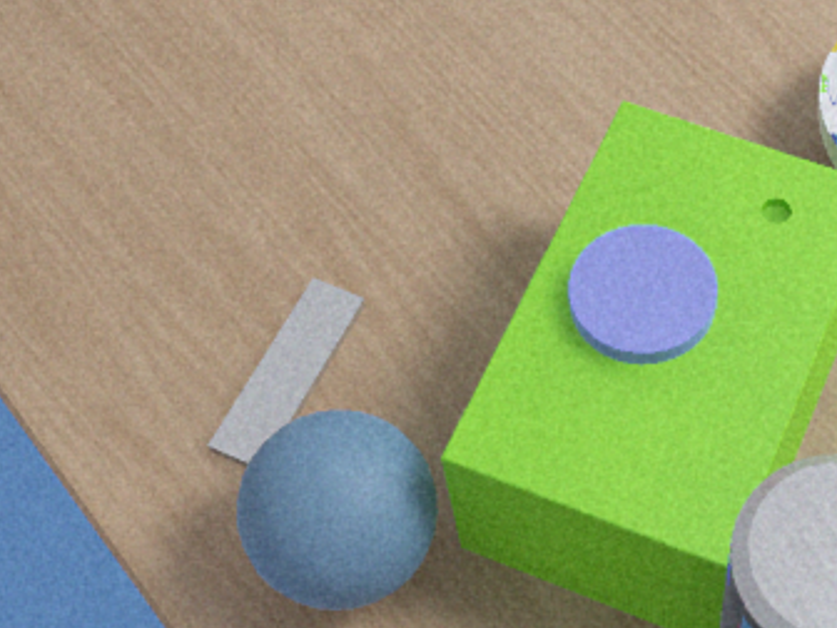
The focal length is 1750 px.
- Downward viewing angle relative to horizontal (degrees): 60°
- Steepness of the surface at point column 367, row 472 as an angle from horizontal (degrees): 25°
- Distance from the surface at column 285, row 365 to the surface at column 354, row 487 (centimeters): 9.4 cm
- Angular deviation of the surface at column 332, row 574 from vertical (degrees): 27°
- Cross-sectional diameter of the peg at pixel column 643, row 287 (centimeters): 4.4 cm
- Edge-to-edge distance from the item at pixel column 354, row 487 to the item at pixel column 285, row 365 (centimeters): 1.7 cm
